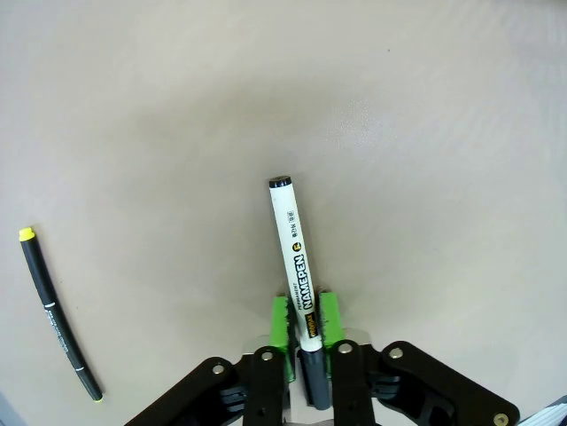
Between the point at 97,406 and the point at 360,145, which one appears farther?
the point at 97,406

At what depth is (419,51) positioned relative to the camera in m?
0.12

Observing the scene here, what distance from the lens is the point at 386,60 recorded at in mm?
124

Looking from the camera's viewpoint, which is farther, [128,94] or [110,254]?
[110,254]

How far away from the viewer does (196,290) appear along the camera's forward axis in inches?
6.16

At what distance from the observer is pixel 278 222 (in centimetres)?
13.7

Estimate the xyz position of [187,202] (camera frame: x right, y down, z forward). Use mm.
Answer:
(-44, -6, 144)

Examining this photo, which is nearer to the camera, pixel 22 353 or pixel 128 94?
pixel 128 94

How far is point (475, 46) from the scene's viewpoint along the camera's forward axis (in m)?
0.12

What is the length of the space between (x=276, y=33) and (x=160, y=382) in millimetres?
208

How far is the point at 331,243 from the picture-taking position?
0.15 metres

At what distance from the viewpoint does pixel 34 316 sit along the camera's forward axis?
0.551 ft

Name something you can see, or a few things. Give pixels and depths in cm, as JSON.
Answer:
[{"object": "marker", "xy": [294, 257], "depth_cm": 14.1}]

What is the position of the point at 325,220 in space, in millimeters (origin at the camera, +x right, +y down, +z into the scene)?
(20, 2, 145)

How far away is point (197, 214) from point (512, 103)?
16.7cm

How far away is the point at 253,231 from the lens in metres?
0.15

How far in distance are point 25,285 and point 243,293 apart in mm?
152

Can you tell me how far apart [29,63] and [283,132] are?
0.15 meters
